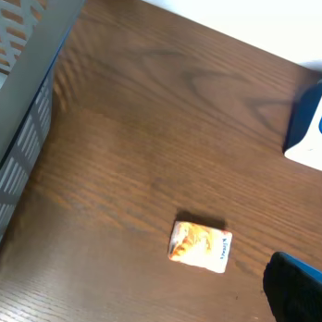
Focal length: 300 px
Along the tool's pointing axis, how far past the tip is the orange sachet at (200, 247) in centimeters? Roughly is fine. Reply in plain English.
About 23 centimeters.
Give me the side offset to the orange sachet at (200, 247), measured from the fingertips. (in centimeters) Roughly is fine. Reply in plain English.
Best guess: 10 centimeters to the right.
